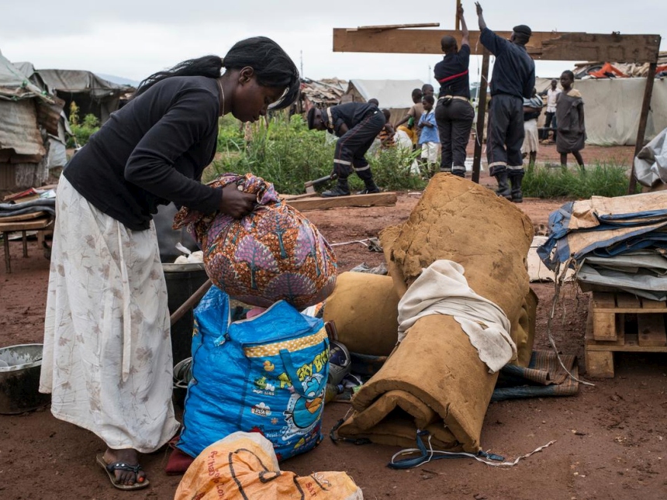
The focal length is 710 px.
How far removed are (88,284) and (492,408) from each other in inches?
74.8

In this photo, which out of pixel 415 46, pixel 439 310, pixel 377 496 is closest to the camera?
pixel 377 496

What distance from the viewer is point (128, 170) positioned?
247 cm

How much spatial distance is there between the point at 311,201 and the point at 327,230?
4.91ft

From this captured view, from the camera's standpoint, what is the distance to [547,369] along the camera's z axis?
3.71m

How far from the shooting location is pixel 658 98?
18.8 m

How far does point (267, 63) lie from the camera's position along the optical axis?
2.65 meters

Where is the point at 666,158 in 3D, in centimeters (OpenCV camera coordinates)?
(311, -86, 667)

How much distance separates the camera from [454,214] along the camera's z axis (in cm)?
390

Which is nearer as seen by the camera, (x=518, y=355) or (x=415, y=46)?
(x=518, y=355)

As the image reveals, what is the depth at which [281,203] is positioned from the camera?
283 centimetres

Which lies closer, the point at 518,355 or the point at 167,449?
the point at 167,449

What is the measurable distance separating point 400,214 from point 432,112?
593 centimetres

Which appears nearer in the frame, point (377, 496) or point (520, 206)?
point (377, 496)

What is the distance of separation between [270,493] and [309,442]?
0.75m

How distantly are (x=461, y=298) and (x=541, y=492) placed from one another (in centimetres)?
102

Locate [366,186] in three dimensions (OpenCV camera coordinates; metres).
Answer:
(0.47, -0.91, 10.21)

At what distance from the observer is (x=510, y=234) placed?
394 cm

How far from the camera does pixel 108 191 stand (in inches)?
106

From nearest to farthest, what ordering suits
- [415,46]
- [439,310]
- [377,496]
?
[377,496] → [439,310] → [415,46]

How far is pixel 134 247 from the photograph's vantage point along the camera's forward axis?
276cm

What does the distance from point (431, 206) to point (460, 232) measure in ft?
1.08

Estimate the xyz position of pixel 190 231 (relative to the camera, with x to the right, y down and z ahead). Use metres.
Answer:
(-0.59, -0.08, 2.95)
